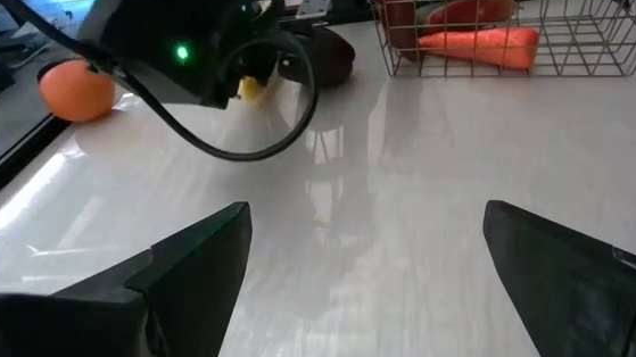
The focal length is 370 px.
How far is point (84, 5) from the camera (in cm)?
376.2
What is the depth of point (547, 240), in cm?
7.8
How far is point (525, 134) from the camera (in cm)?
32.0
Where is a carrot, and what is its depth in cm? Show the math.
Location: (503, 46)
Endpoints: (423, 48), (536, 48)
Size in pixels = 536 - 423 = 113 px
Physical size ≈ 11.4 cm
Depth = focal length * physical size / size in pixels = 370 * 11.4 / 113 = 37.3 cm
